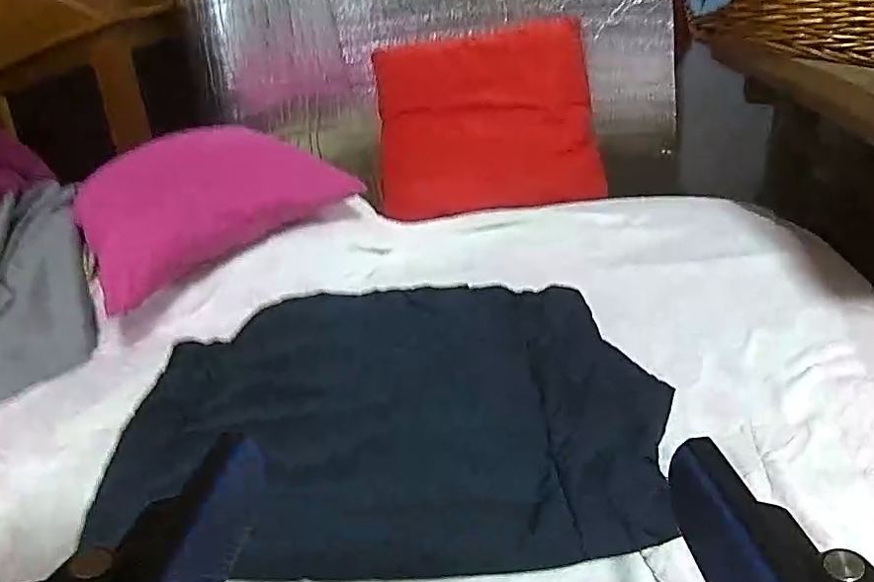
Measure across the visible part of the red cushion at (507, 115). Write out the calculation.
Actual size ≈ 38.6 cm
Opposite edges: (382, 131), (590, 106)
Apparent size = sqrt((590 - 382)^2 + (131 - 106)^2) = 209 px
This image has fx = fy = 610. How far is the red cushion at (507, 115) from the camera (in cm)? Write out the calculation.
Distance from the camera = focal length * actual size / apparent size = 610 * 38.6 / 209 = 112.7 cm
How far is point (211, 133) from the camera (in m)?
0.894
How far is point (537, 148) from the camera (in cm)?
103.4
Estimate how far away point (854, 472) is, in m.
0.408
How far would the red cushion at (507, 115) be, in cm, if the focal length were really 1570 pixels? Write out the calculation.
Distance from the camera = focal length * actual size / apparent size = 1570 * 38.6 / 209 = 290.0 cm
